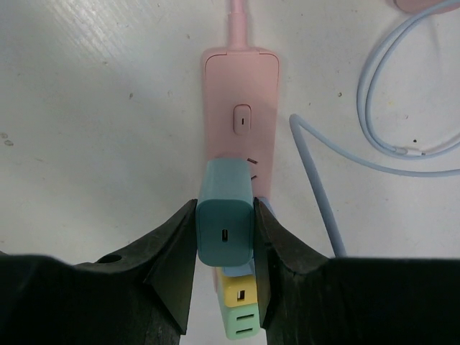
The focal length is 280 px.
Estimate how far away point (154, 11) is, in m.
0.16
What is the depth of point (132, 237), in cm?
23.6
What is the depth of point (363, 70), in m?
0.19
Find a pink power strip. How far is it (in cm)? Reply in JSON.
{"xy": [240, 94], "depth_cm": 16.2}
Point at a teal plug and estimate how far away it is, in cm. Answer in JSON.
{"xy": [225, 223], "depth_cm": 13.2}
